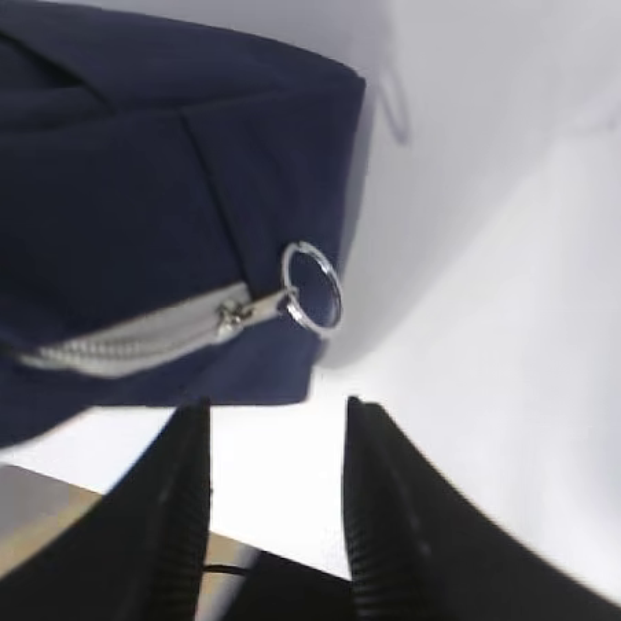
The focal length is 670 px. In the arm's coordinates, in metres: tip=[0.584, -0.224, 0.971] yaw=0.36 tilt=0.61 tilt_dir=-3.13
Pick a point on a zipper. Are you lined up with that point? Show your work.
Zipper: at (165, 335)
Spot straight below the gripper: (495, 293)
Gap right in the picture ~ -0.045 m
Gap up in the picture ~ 0.008 m (measured in the arm's xy plane; from this camera angle, the point appears below the landing spot)
Picture right, in the arm's axes = (cos(yaw), sin(yaw)) = (cos(0.36), sin(0.36)) = (0.936, 0.352)
Picture up, in the arm's axes = (-sin(yaw), cos(yaw)) = (-0.352, 0.936)
Move = gap right * picture right + gap up * picture up = -0.045 * (0.936, 0.352) + 0.008 * (-0.352, 0.936) = (-0.045, -0.008) m
New position = tip + move = (0.584, -0.224) + (-0.045, -0.008) = (0.539, -0.232) m
Length of the move = sqrt((-0.045)**2 + (-0.008)**2) = 0.046 m
Lined up (within 0.02 m)? 0.046 >= 0.02, so no
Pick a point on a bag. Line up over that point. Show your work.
Bag: at (92, 198)
Spot straight below the gripper: (495, 293)
Gap right in the picture ~ -0.054 m
Gap up in the picture ~ 0.042 m
Picture right, in the arm's axes = (cos(yaw), sin(yaw)) = (cos(0.36), sin(0.36)) = (0.936, 0.352)
Picture up, in the arm's axes = (-sin(yaw), cos(yaw)) = (-0.352, 0.936)
Move = gap right * picture right + gap up * picture up = -0.054 * (0.936, 0.352) + 0.042 * (-0.352, 0.936) = (-0.065, 0.020) m
New position = tip + move = (0.584, -0.224) + (-0.065, 0.020) = (0.519, -0.204) m
Length of the move = sqrt((-0.065)**2 + 0.020**2) = 0.068 m
Lined up to begin with (within 0.02 m)? 0.068 >= 0.02, so no
